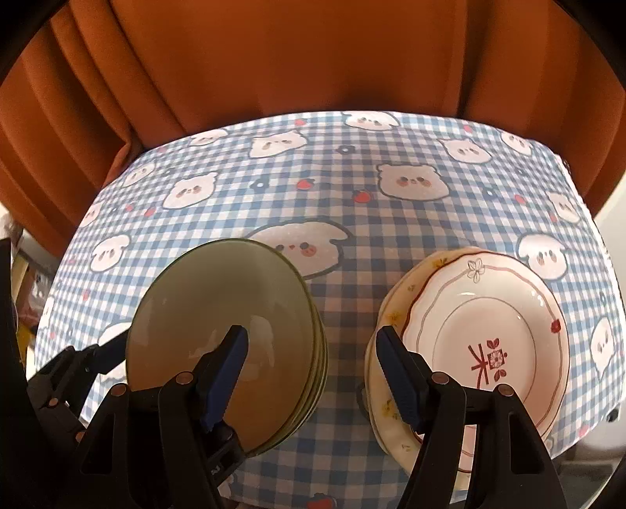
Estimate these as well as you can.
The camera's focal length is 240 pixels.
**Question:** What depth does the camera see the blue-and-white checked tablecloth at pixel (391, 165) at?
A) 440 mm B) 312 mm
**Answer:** B) 312 mm

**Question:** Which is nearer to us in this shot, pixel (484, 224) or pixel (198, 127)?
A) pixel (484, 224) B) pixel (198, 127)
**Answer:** A) pixel (484, 224)

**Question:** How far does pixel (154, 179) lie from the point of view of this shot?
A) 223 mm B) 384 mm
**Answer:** B) 384 mm

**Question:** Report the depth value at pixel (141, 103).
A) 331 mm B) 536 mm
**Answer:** A) 331 mm

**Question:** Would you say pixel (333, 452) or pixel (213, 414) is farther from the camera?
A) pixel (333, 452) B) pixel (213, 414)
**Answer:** A) pixel (333, 452)

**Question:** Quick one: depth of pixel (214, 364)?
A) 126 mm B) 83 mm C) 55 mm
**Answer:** B) 83 mm

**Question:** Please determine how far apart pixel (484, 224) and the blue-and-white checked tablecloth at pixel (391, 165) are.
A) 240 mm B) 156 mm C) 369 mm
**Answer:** B) 156 mm

